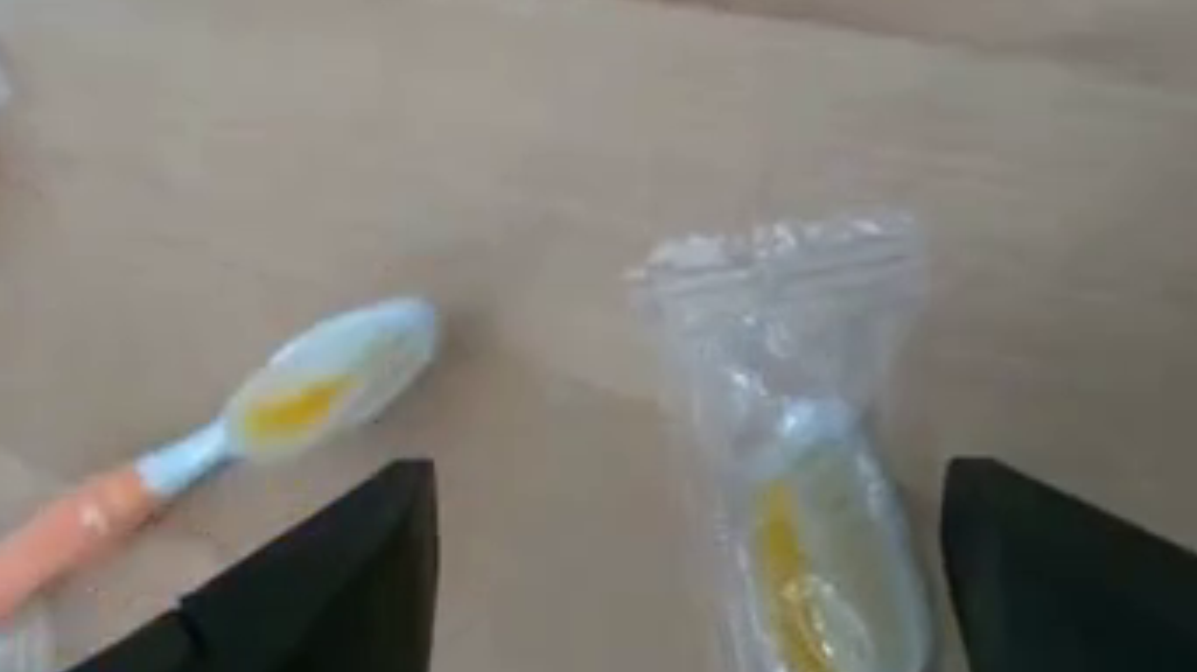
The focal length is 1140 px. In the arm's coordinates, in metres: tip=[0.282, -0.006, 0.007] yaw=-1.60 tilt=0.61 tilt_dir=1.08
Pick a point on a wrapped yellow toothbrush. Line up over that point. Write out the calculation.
Wrapped yellow toothbrush: at (831, 614)
Where the gripper would land: (779, 475)
Error right in the picture ≈ 0.006 m
Error up in the picture ≈ -0.015 m
Picture right, in the arm's axes = (cos(yaw), sin(yaw)) = (cos(-1.60), sin(-1.60)) = (-0.029, -1.000)
Picture up, in the arm's axes = (-sin(yaw), cos(yaw)) = (1.000, -0.029)
Move = error right × picture right + error up × picture up = 0.006 × (-0.029, -1.000) + (-0.015) × (1.000, -0.029) = (-0.015, -0.006) m
New position = tip + move = (0.282, -0.006) + (-0.015, -0.006) = (0.267, -0.012) m
Length of the move = √((-0.015)² + (-0.006)²) = 0.016 m
Lined up before moving (within 0.02 m)? 0.016 < 0.02, so yes
